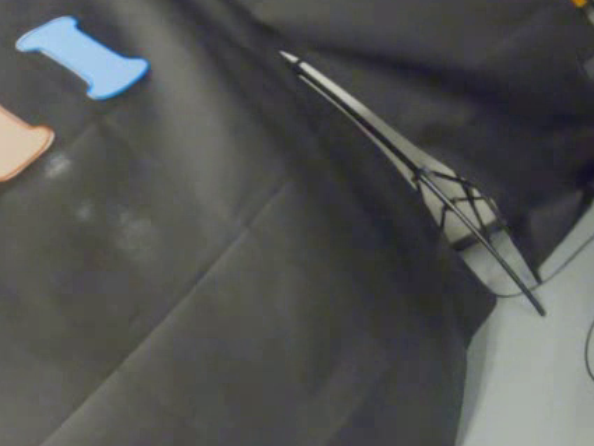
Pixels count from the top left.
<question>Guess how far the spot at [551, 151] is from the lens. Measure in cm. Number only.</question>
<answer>102.2</answer>
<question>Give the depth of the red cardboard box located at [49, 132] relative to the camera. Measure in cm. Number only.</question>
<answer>Not in this picture</answer>
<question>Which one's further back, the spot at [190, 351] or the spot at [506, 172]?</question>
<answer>spot at [506, 172]</answer>
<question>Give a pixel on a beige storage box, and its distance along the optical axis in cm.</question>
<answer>No beige storage box in this image</answer>
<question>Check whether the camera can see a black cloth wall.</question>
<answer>Yes</answer>
